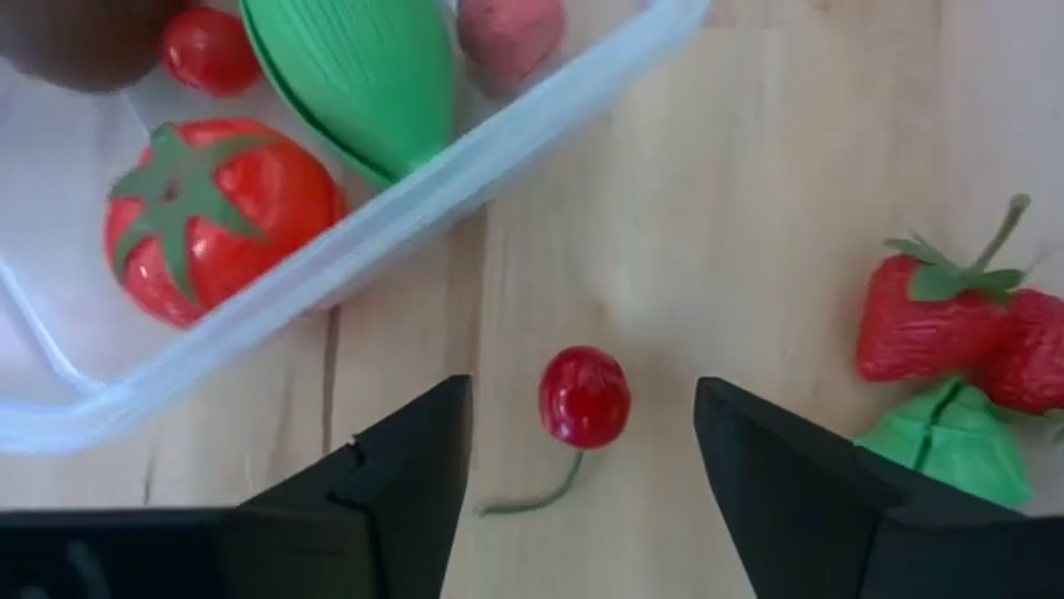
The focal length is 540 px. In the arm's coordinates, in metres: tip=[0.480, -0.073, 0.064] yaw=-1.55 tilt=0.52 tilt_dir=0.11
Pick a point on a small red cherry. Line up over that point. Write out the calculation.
Small red cherry: at (584, 400)
Spot straight below the gripper: (582, 401)
Offset right in the picture ≈ 0.000 m
Offset up in the picture ≈ 0.000 m
Picture right, in the arm's axes = (cos(yaw), sin(yaw)) = (cos(-1.55), sin(-1.55)) = (0.021, -1.000)
Picture up, in the arm's axes = (-sin(yaw), cos(yaw)) = (1.000, 0.021)
Move = offset right × picture right + offset up × picture up = 0.000 × (0.021, -1.000) + 0.000 × (1.000, 0.021) = (0.000, 0.000) m
Goal = tip + move = (0.480, -0.073) + (0.000, 0.000) = (0.480, -0.073) m
Length of the move = √(0.000² + 0.000²) = 0.000 m
Lined up already (within 0.02 m)? 0.000 < 0.02, so yes
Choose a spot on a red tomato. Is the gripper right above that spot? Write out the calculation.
Red tomato: at (210, 210)
Spot straight below the gripper: (582, 401)
Offset right in the picture ≈ -0.078 m
Offset up in the picture ≈ 0.039 m
Picture right, in the arm's axes = (cos(yaw), sin(yaw)) = (cos(-1.55), sin(-1.55)) = (0.021, -1.000)
Picture up, in the arm's axes = (-sin(yaw), cos(yaw)) = (1.000, 0.021)
Move = offset right × picture right + offset up × picture up = -0.078 × (0.021, -1.000) + 0.039 × (1.000, 0.021) = (0.037, 0.079) m
Goal = tip + move = (0.480, -0.073) + (0.037, 0.079) = (0.517, 0.006) m
Length of the move = √(0.037² + 0.079²) = 0.087 m
Lined up (within 0.02 m)? 0.087 ≥ 0.02, so no
